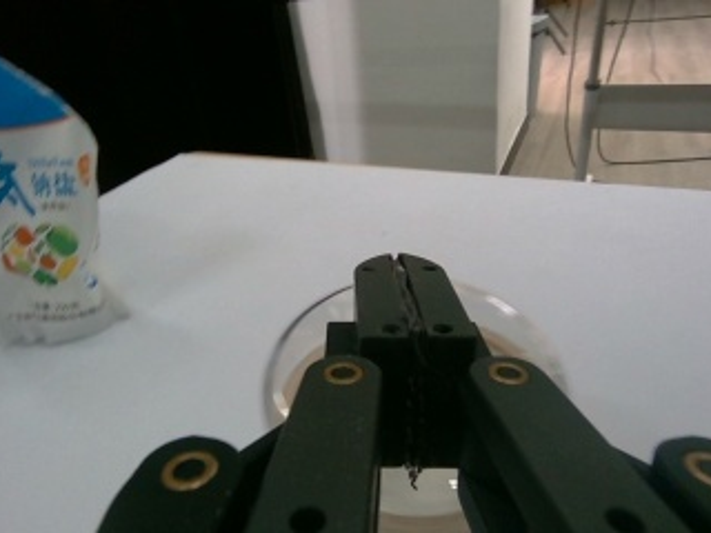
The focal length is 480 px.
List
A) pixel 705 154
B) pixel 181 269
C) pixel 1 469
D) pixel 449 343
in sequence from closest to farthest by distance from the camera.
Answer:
1. pixel 449 343
2. pixel 1 469
3. pixel 181 269
4. pixel 705 154

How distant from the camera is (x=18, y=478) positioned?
239 millimetres

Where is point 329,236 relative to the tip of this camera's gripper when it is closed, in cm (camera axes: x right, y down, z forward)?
(-3.0, -3.1, 29.2)

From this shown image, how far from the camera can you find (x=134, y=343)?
1.043 feet

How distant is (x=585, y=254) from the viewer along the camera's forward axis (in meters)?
0.339

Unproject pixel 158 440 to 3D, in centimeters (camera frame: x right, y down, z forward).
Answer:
(-10.2, 9.0, 24.9)

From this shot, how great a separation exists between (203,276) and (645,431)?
302 mm

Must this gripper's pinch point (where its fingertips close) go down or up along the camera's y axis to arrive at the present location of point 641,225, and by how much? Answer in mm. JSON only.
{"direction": "up", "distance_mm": 37}

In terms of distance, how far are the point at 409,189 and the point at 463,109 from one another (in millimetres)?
1321

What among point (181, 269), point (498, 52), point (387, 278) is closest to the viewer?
point (387, 278)

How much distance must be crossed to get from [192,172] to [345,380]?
0.547 meters

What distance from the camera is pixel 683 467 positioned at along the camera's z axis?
55 millimetres

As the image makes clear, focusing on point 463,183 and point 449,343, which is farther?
point 463,183

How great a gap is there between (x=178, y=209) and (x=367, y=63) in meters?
1.347

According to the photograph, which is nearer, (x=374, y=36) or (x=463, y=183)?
(x=463, y=183)

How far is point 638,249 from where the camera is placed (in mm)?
336

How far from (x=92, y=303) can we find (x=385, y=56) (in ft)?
4.980

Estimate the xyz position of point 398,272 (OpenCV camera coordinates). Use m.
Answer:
(0.011, 0.001, 0.125)

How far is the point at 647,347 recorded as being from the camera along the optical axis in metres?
0.261

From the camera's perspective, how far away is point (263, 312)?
32.9cm

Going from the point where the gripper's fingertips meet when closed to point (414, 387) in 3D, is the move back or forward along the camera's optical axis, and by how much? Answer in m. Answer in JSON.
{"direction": "back", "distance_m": 0.031}

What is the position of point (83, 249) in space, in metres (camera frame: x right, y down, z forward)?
(-0.171, -0.010, 0.303)

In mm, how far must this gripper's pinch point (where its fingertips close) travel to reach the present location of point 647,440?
175

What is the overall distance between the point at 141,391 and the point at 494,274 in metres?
0.237

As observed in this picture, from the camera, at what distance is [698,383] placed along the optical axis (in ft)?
0.778

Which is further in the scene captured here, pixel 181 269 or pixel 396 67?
pixel 396 67

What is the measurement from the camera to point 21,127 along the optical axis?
0.275 metres
